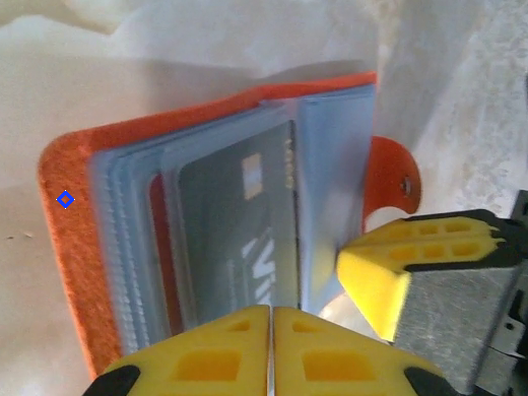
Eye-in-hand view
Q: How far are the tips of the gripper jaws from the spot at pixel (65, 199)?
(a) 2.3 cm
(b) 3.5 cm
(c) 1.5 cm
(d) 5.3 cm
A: (d)
